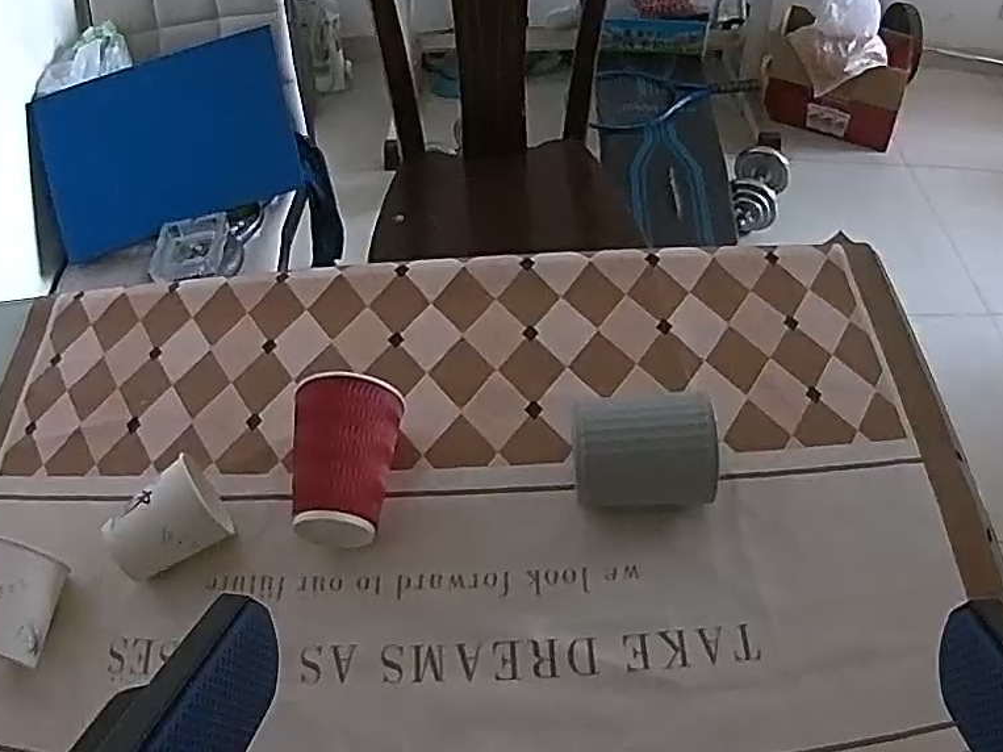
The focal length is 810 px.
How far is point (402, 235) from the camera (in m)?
1.306
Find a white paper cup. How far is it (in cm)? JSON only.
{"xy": [178, 514], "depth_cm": 53.0}
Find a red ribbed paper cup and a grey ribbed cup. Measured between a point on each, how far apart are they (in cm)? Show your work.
Red ribbed paper cup: pixel (346, 420), depth ~ 57.6 cm
Grey ribbed cup: pixel (652, 450), depth ~ 57.0 cm
Offset across the image ~ 22.5 cm
Depth offset = 57.6 - 57.0 = 0.6 cm
Distance = sqrt(offset across the image**2 + depth offset**2) = sqrt(22.5**2 + 0.6**2) = 22.5 cm
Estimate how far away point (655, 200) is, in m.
1.819
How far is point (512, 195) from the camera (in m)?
1.387
